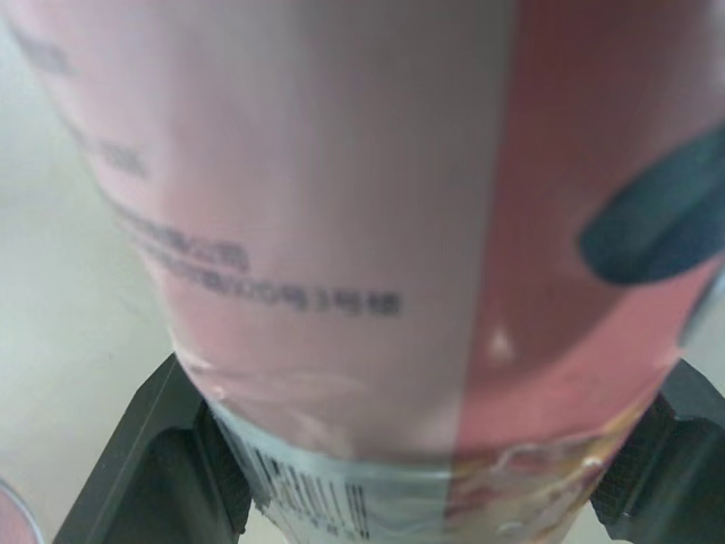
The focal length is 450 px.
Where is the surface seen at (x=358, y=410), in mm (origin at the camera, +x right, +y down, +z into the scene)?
(-1, 17, 54)

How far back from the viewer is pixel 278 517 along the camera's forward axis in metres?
0.067

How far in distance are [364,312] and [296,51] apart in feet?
0.085

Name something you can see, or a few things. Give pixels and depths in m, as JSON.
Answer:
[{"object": "tube", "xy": [374, 227], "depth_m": 0.044}]

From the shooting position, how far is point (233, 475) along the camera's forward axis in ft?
0.220

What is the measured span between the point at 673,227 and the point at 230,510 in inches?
2.82

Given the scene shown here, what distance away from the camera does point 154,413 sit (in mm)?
61

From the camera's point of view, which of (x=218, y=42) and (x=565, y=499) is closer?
(x=218, y=42)

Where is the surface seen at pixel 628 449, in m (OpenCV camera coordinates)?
(0.038, 0.025, 0.063)

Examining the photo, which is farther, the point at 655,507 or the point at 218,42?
the point at 655,507

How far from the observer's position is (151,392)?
2.51 inches

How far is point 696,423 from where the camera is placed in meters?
0.057

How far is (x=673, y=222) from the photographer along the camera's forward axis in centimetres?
4.9

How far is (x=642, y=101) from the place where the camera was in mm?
42

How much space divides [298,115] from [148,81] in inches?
0.62

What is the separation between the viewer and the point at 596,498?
0.222 feet

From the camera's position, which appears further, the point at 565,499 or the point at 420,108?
the point at 565,499
